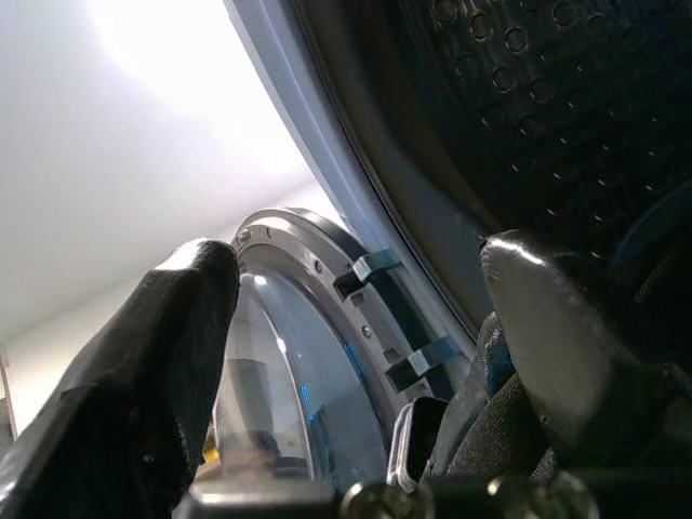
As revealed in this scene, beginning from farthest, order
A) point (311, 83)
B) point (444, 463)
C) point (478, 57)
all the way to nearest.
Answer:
1. point (478, 57)
2. point (311, 83)
3. point (444, 463)

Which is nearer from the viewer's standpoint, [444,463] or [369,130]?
[444,463]

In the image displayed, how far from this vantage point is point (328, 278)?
35.4 centimetres

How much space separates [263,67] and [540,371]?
0.904 feet

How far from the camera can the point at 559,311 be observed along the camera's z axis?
0.070 metres

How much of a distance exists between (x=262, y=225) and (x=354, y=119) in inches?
7.74

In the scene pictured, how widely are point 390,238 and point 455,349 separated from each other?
0.292 ft

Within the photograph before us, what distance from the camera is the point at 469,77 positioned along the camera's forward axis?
0.450m

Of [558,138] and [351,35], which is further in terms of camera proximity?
[558,138]

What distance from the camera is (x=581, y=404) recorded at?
6.8 centimetres

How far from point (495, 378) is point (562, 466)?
23 millimetres

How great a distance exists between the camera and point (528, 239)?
0.084 meters

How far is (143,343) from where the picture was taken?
0.200ft

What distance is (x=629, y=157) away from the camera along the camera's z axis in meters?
0.461

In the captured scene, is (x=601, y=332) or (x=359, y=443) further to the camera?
(x=359, y=443)

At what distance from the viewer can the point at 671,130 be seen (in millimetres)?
464

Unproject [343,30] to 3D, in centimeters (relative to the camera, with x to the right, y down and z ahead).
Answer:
(-0.2, -13.8, 26.8)

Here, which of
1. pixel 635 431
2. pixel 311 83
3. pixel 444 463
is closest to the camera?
pixel 635 431

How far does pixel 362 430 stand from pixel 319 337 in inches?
3.47

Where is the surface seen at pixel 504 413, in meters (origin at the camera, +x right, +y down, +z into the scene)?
(0.033, 0.033, 0.091)

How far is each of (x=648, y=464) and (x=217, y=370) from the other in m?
0.069

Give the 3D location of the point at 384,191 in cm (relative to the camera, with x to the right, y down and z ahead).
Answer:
(2.6, -4.3, 30.0)

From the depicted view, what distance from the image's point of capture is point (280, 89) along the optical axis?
11.71 inches
